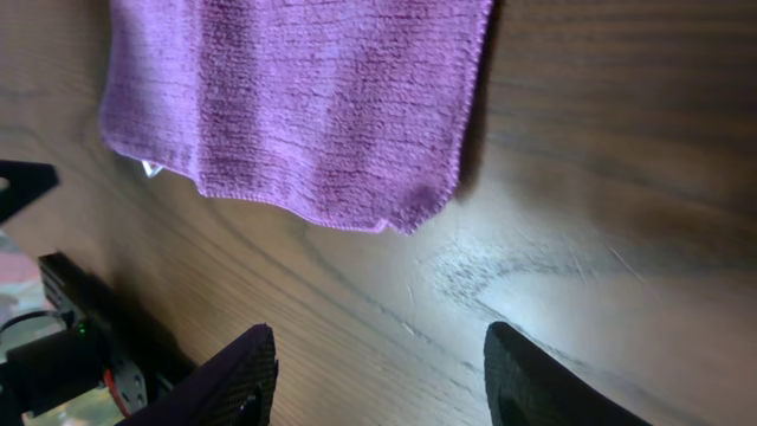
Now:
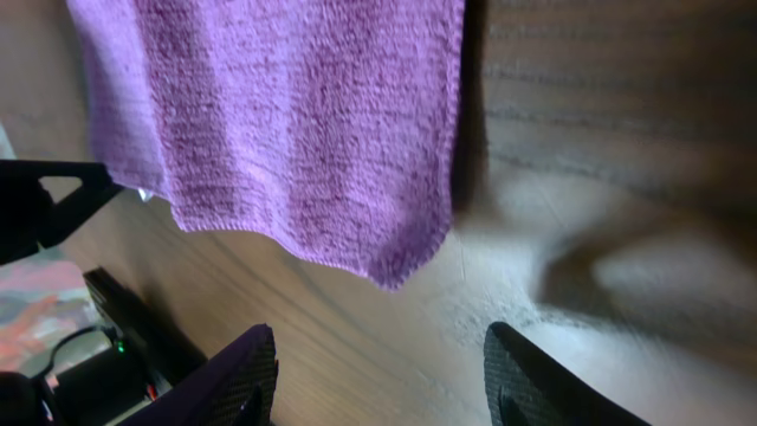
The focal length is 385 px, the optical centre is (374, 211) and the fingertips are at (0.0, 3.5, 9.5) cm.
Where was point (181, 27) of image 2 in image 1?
[236, 22]
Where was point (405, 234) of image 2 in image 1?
[415, 198]
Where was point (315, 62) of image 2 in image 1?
[363, 58]
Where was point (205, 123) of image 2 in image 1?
[240, 104]
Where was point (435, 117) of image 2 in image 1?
[454, 107]
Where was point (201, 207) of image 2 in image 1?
[224, 176]
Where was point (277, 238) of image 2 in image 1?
[291, 208]
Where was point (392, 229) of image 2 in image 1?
[404, 195]
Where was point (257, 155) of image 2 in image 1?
[288, 133]
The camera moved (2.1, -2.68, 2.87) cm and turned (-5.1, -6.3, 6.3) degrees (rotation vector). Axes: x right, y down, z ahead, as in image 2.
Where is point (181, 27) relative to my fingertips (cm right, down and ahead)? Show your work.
Match in image 1: (236, 22)
Lens distortion: small
Corrected for the turn = (236, 22) rotated by (5.1, 6.3, -6.3) degrees = (255, 0)
Shift in x = 255 - 181 = 74 px
Pixels from centre = 255 - 374 = -119 px
Depth = (focal length * move right - pixels from centre * move ahead) / shift = (385 * 2.1 - (-119) * 2.87) / 74 = (808.5 - (-341.53)) / 74 = 1150.03 / 74 = 15.5 cm
Right of the camera ≈ -7.9 cm
Down from the camera ≈ -7.5 cm
Offset = (right, down, depth) - fingertips = (-7.9, -7.5, 15.5) - (0.0, 3.5, 9.5) = (-7.9, -11.0, 6.0) cm
If I closed now, would that point be between the fingertips? no
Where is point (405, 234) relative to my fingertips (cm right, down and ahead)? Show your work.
Match in image 1: (415, 198)
Lens distortion: small
Corrected for the turn = (415, 198) rotated by (5.1, 6.3, -6.3) degrees = (455, 156)
Shift in y = 156 - 234 = -78 px
Pixels from centre = 156 - 211 = -55 px
Depth = (focal length * move down - pixels from centre * move ahead) / shift = (385 * (-2.68) - (-55) * 2.87) / (-78) = (-1031.8 - (-157.85)) / (-78) = -873.95 / (-78) = 11.2 cm
Right of the camera = (x - centre x) * depth / focal length = (405 - 374) * 11.2 / 385 = 0.9 cm
Down from the camera = (y - centre y) * depth / focal length = (234 - 211) * 11.2 / 385 = 0.7 cm
Offset = (right, down, depth) - fingertips = (0.9, 0.7, 11.2) - (0.0, 3.5, 9.5) = (0.9, -2.8, 1.7) cm
If I closed now, would that point be between the fingertips? no
